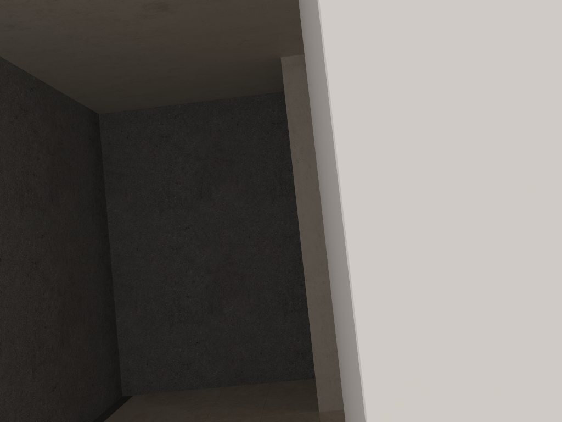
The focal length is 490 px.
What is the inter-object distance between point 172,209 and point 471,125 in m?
4.02

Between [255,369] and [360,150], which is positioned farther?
[255,369]

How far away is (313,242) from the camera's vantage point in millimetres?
3407

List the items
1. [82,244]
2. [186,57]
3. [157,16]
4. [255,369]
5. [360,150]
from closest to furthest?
1. [360,150]
2. [157,16]
3. [186,57]
4. [82,244]
5. [255,369]

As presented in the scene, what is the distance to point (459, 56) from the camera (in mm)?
438

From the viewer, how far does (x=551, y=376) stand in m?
0.42

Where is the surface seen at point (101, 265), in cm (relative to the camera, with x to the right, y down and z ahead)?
(-151, 46, 410)

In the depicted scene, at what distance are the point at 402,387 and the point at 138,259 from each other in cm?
410

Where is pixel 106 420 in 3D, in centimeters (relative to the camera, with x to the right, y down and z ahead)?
(-130, 156, 363)

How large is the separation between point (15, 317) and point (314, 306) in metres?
1.87

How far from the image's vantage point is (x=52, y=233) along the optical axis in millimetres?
3372

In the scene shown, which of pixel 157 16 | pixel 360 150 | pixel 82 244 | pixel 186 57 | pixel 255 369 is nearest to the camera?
pixel 360 150

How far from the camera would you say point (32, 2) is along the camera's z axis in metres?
2.42

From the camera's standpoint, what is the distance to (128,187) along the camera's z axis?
4327 millimetres

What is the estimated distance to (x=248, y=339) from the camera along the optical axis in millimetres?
4191

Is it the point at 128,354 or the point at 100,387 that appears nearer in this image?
the point at 100,387

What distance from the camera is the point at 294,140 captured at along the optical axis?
3455mm

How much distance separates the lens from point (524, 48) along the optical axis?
44cm

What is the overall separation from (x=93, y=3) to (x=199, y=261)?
2.33m

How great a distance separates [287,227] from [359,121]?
12.4 ft

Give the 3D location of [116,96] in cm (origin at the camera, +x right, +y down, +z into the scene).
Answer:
(-134, -93, 396)

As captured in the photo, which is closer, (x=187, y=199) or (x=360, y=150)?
(x=360, y=150)

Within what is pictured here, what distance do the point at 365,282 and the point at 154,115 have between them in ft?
13.8
